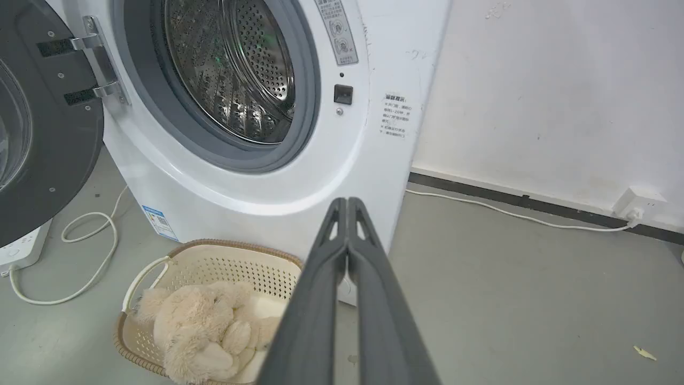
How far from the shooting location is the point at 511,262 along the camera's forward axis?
0.710m

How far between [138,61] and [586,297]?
1.078m

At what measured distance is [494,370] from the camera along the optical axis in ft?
1.672

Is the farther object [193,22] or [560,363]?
[560,363]

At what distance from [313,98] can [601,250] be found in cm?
94.8

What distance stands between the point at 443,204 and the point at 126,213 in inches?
40.18

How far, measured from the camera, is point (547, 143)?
2.407 feet

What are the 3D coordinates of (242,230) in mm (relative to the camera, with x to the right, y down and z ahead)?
(-200, 84, 538)

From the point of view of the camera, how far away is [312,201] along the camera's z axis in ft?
1.386

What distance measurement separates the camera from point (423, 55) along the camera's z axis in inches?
9.71

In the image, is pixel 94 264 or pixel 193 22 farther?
pixel 94 264

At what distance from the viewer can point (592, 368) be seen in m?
0.505

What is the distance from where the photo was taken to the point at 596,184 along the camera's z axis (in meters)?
0.747

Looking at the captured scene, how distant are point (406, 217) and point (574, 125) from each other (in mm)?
519

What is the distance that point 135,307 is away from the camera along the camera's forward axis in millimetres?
421

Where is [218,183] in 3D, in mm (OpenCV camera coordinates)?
(-232, -12, 503)

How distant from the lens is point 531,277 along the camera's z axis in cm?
67.2

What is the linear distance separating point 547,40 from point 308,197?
682 millimetres

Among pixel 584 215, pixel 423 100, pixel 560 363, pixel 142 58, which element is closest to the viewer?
pixel 423 100

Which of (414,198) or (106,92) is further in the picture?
(414,198)

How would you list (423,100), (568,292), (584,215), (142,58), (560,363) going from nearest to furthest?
1. (423,100)
2. (142,58)
3. (560,363)
4. (568,292)
5. (584,215)

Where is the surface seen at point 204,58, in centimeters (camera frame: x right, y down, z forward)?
(-23.9, -23.4, 45.8)

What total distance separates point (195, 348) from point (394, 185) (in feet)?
1.171
